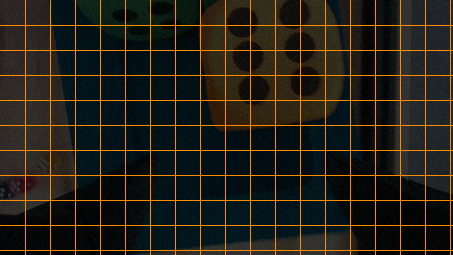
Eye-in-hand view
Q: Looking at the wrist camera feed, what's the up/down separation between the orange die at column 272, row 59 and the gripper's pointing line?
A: Seen from the wrist camera, the orange die at column 272, row 59 sits off the gripper axis vertically, at 4.5cm up.
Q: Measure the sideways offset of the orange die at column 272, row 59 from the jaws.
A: Measured sideways from the fingers, the position of the orange die at column 272, row 59 is 1.6cm to the right.
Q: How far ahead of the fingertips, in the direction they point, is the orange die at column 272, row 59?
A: The approach-axis offset between the TCP and the orange die at column 272, row 59 is 3.6cm.
